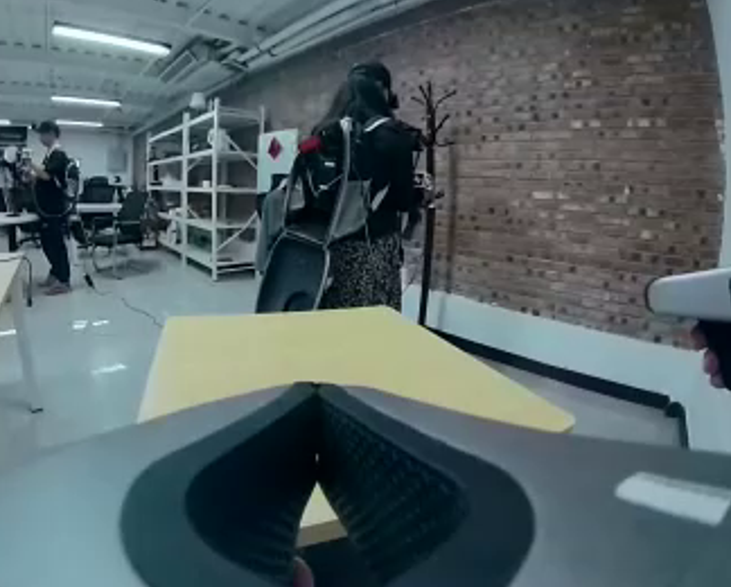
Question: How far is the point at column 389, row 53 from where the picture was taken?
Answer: Estimated at 229.7 centimetres.

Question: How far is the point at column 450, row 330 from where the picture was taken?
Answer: Estimated at 249.4 centimetres.

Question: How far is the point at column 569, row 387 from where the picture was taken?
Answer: Estimated at 200.3 centimetres.

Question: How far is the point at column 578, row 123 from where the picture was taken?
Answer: Estimated at 166.8 centimetres.

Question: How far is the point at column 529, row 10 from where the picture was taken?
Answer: Estimated at 160.3 centimetres.

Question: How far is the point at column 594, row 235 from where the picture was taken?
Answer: Estimated at 177.8 centimetres.

